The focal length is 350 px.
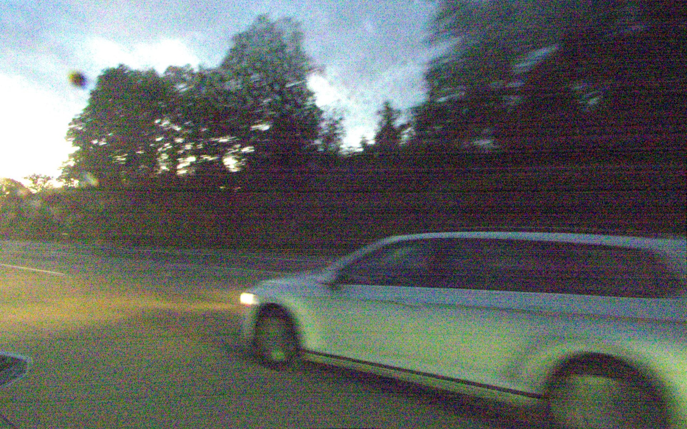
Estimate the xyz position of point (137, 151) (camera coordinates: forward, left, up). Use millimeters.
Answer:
(58616, 34500, 11263)

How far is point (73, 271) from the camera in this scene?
11.4 metres

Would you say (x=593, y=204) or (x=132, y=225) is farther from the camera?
(x=132, y=225)

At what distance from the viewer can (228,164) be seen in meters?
45.5

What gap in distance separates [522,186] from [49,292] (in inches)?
805

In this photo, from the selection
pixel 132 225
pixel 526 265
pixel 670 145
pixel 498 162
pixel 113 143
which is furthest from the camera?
pixel 113 143

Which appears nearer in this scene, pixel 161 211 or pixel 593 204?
pixel 593 204

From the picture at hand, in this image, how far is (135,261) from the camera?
14.9 m

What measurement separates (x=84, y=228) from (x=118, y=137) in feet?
54.4

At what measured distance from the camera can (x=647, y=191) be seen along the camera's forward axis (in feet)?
53.9

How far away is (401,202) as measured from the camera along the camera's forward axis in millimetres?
23654

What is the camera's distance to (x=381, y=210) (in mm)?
23556

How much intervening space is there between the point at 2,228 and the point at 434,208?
242ft

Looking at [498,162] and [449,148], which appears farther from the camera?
[449,148]

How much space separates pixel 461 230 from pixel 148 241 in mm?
25263

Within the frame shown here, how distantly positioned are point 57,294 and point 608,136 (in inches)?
1229

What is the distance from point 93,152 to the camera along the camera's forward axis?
2452 inches

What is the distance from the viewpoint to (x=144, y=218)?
39304 mm

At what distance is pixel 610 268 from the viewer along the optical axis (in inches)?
94.1

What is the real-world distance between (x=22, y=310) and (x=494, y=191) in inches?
783

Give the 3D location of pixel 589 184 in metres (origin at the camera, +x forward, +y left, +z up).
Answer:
(17.90, -12.51, 1.79)

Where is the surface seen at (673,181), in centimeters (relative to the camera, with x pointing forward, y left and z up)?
(1590, -1494, 172)

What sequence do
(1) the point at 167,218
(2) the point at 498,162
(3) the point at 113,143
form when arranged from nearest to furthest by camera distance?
(2) the point at 498,162
(1) the point at 167,218
(3) the point at 113,143
